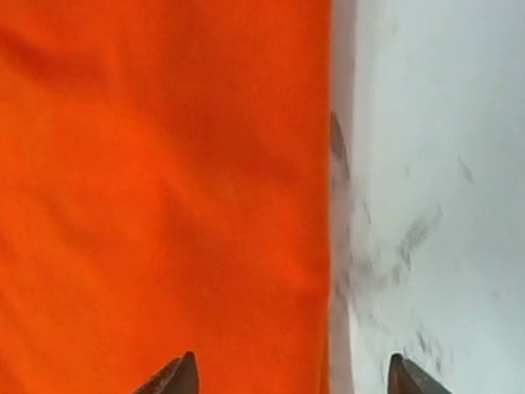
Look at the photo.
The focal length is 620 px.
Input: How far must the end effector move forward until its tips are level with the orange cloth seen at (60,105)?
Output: About 8.6 cm.
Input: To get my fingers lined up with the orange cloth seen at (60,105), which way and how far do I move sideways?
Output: Left by 7.1 cm.
